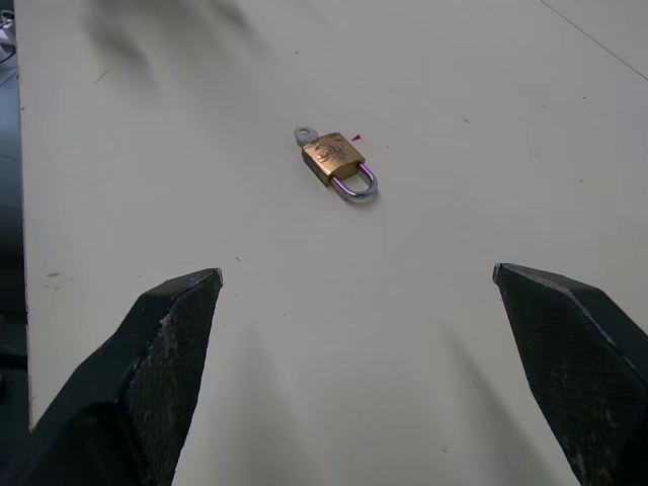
Q1. Does the spot at pixel (334,425) or the spot at pixel (241,83) sit farther from the camera?
A1. The spot at pixel (241,83)

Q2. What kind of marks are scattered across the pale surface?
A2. Small dark specks

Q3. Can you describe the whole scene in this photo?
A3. Two dark gripper fingers reach in from the bottom corners over a pale, flat surface with scattered specks and soft shadows. A small brass-coloured padlock with a silvery shackle lies on the surface, with a key in it. A darker area is visible along the left edge.

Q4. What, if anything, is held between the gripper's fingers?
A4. Nothing

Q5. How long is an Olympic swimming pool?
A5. 50 metres

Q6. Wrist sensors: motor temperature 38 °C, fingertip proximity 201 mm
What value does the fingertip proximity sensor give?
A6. The fingertip proximity sensor reads 201 mm.

